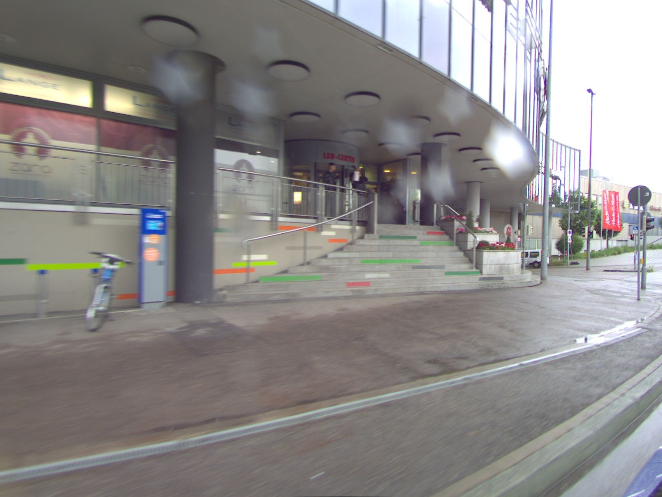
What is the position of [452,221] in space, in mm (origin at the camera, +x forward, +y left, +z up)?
(14502, -4317, 917)

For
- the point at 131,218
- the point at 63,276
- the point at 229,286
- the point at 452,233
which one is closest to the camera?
the point at 63,276

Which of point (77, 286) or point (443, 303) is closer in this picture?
point (77, 286)

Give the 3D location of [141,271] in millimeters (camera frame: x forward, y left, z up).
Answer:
(7735, 3504, -408)

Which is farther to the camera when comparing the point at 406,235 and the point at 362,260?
the point at 406,235

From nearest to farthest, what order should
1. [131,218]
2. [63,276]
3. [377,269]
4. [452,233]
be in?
[63,276]
[131,218]
[377,269]
[452,233]

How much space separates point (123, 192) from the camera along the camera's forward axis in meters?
10.0

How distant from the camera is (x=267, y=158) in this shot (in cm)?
1504

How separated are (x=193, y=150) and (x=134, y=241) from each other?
2089 mm

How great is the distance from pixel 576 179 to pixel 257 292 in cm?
4815

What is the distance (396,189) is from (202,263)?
12.9 metres

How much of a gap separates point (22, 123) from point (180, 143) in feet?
11.7

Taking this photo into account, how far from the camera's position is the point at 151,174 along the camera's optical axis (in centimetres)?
1038

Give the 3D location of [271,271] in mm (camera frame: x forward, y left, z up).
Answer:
(10267, 1474, -550)

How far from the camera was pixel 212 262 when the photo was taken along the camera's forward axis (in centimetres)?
881

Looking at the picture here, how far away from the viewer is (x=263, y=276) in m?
9.76

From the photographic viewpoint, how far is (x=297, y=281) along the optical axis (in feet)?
32.8

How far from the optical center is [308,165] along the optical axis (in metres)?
16.2

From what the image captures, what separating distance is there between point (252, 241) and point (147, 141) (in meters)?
3.66

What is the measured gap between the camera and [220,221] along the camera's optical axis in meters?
9.31

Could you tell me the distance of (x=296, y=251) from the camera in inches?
428

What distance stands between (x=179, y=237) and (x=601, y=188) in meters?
73.6

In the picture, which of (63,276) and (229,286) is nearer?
(63,276)
